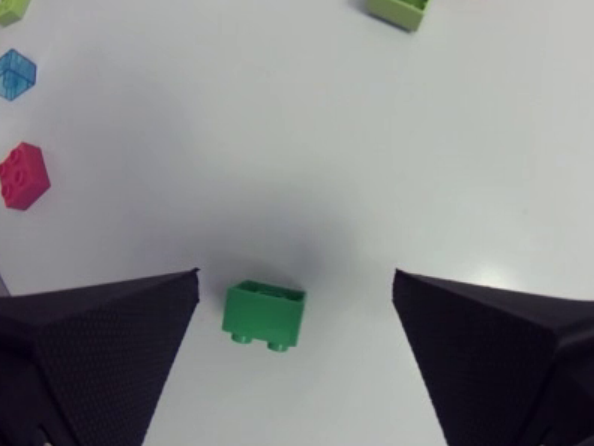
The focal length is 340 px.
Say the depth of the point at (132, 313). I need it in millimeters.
around 69 mm
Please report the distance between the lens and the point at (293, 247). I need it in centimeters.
around 16.6 cm
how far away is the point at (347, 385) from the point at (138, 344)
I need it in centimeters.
around 12.1 cm
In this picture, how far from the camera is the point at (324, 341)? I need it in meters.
around 0.163 m
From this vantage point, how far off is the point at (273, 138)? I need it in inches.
around 6.7 in
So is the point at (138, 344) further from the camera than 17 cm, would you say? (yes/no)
no
